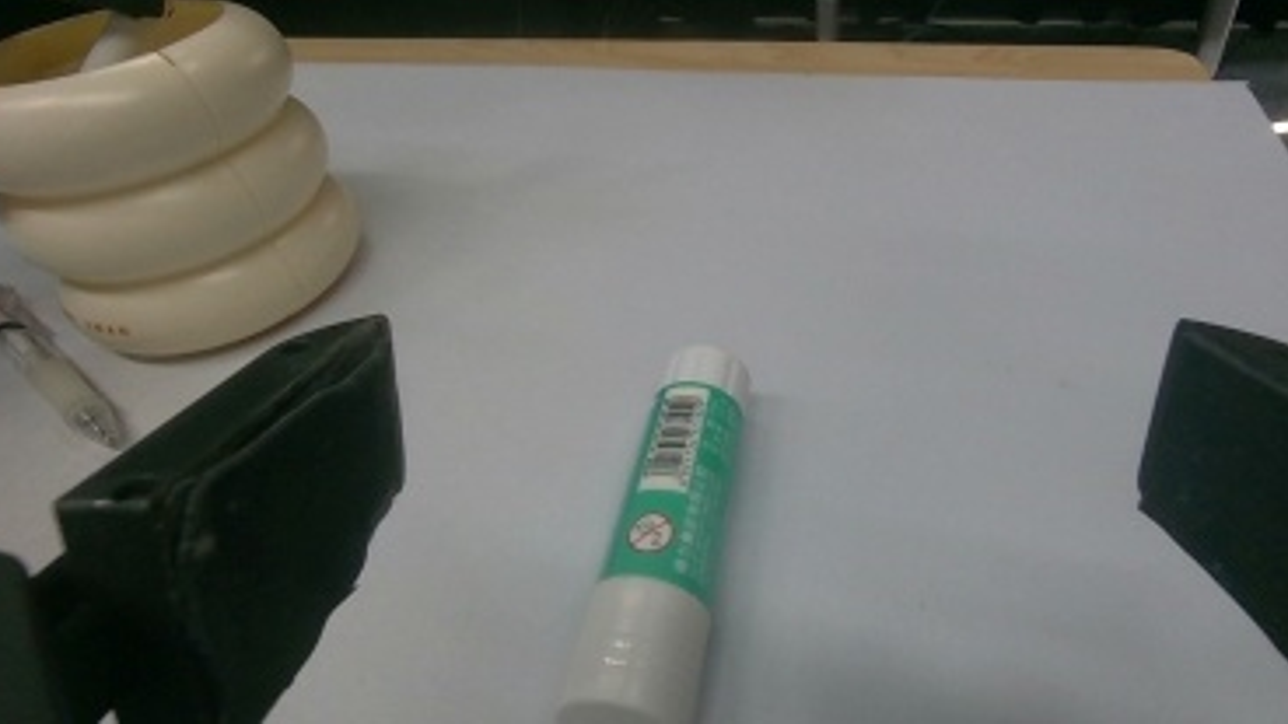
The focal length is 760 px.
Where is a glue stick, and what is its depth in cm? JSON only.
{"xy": [635, 680], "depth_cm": 13.7}
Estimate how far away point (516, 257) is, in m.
0.29
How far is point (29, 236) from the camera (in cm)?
23.0
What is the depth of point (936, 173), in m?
0.31
